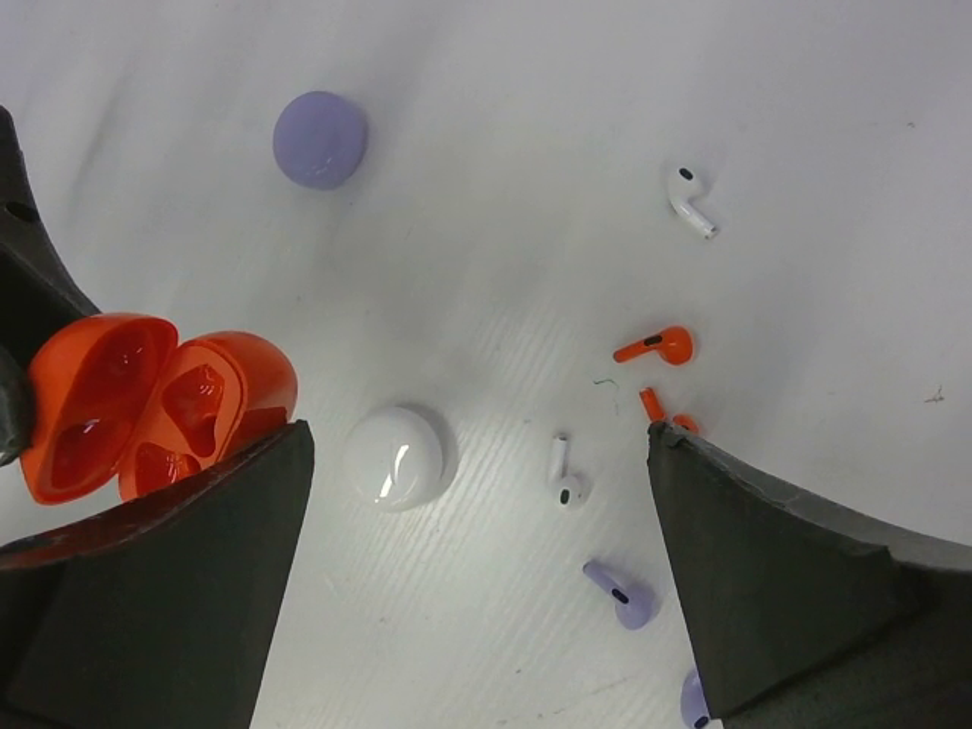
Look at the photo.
Q: Looking at this frame, should the TCP go left to align with the white earbud @ (687, 189)? Answer yes or no.
A: No.
Q: Forward gap along the gripper's axis between gripper tips and the white earbud @ (687, 189)?
A: 0.132 m.
Q: from the fingertips, is the purple disc @ (322, 129) under 0.09 m away
Answer yes or no.
A: No.
